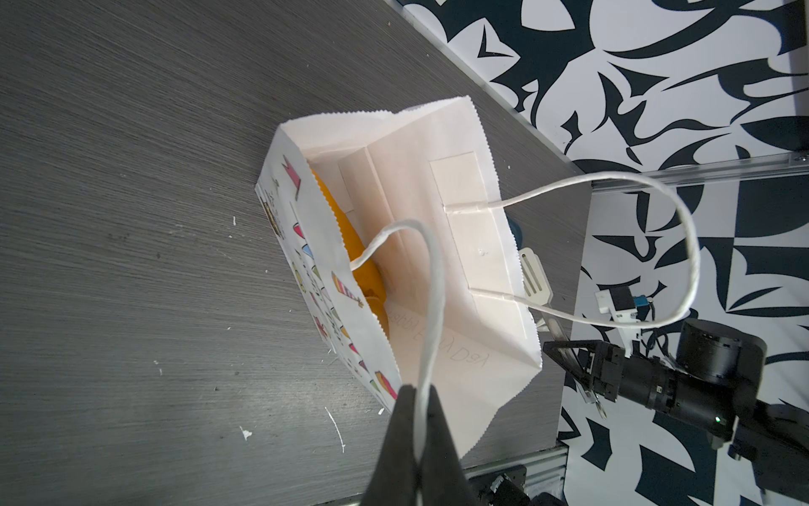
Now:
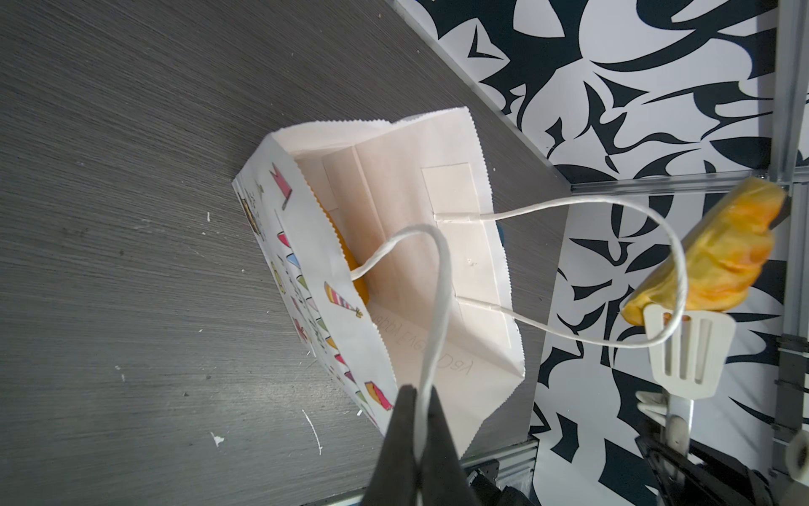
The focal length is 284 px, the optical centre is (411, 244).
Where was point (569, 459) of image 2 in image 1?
[602, 467]
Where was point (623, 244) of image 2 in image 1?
[651, 239]
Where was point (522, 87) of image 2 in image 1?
[534, 83]
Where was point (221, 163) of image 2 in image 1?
[245, 170]
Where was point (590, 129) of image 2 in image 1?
[608, 121]
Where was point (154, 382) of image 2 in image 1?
[188, 376]
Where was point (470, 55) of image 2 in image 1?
[480, 55]
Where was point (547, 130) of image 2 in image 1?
[563, 125]
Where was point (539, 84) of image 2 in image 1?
[551, 79]
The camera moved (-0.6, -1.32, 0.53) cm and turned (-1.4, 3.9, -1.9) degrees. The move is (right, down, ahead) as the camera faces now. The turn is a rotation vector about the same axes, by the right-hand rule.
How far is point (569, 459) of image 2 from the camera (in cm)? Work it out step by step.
Same point in image 1: (602, 467)
Lens distortion: small, but non-square pixels can throw off triangulation
Depth by eye ≈ 78.1 cm
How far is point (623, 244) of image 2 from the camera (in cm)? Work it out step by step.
Same point in image 1: (651, 239)
Lens distortion: small
With the camera's turn undone = (651, 239) rotated by (1.4, -3.9, 1.9) degrees = (620, 240)
Disparity in y = 240 − 244 = -4 px, too small to triangulate
Depth by eye ≈ 79.8 cm
